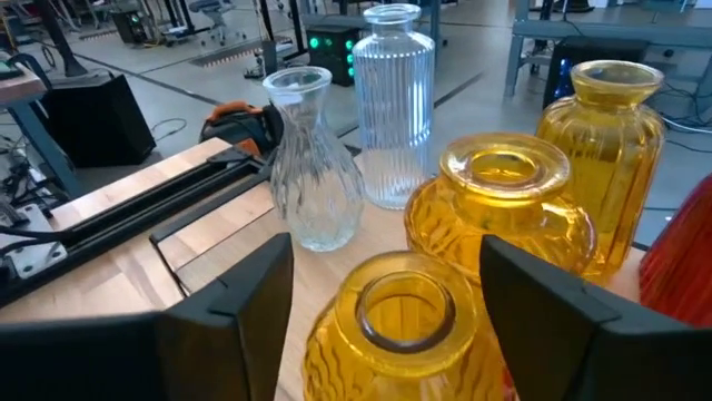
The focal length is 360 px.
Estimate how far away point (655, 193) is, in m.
1.724
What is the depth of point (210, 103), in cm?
322.1
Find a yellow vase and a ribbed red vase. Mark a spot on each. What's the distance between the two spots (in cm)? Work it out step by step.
Yellow vase: at (495, 194), depth ≈ 11.9 cm
Ribbed red vase: at (675, 265), depth ≈ 17.1 cm
Gap across the image ≈ 11.3 cm
Depth gap = 17.1 - 11.9 = 5.2 cm
Total distance = sqrt(gap across the image^2 + depth gap^2) = sqrt(11.3^2 + 5.2^2) = 12.4 cm
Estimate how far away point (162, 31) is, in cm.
475.6
